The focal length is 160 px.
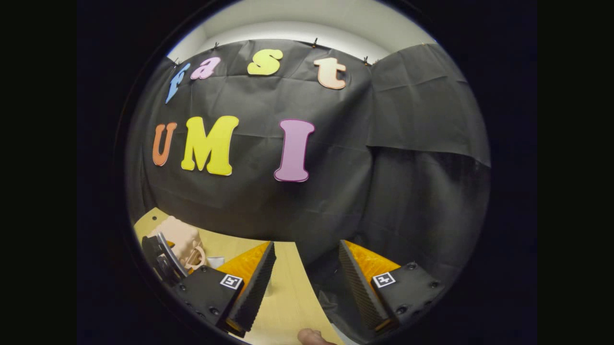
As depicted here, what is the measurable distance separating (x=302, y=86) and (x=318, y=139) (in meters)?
0.341

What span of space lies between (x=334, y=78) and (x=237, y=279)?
1.008m

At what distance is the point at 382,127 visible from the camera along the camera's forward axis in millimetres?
725

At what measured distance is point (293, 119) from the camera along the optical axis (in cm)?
69.2

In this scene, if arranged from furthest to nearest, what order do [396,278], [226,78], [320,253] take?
[320,253], [226,78], [396,278]

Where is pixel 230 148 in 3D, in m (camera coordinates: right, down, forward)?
(-0.351, -0.205, 0.664)

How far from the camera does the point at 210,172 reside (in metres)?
0.670

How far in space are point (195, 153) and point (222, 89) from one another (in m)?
0.407

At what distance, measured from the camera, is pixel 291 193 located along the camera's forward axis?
0.773 m

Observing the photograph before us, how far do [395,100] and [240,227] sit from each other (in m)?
1.122

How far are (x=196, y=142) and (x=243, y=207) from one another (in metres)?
0.451

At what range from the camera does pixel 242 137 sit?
661mm

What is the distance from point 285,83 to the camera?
64.3 cm

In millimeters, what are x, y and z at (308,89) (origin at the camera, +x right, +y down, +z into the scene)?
(18, -580, 679)

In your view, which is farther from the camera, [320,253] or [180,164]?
[320,253]

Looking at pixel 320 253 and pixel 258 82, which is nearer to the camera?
pixel 258 82

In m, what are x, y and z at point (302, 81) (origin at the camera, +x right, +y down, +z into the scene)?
(-0.012, -0.637, 0.661)

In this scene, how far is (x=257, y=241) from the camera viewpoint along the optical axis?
790 mm

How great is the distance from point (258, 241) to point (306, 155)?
57.3 cm

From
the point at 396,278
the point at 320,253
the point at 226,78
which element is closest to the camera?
the point at 396,278

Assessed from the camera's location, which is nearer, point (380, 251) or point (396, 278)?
point (396, 278)

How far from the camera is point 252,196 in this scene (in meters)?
0.729

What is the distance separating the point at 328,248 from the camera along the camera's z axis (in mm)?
898
